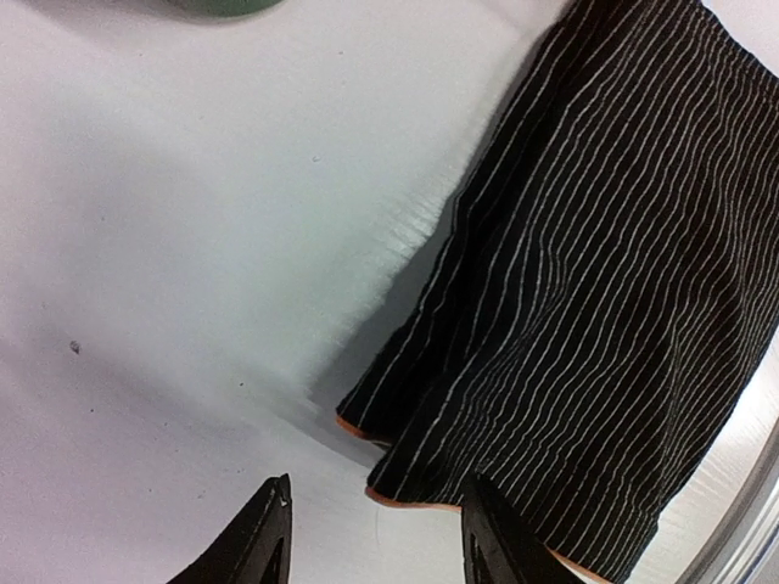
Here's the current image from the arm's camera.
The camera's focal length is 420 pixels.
- I need to center on the striped cloth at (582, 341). Shift left or right?
= right
- Given the gripper's current pointing direction, how far ahead of the fingertips is the striped cloth? Report lengths in inches.
= 1.7
- In the gripper's own coordinates, how far up or down is the striped cloth from its approach axis? Report lengths in inches. Use signs: + is down.
= -0.7
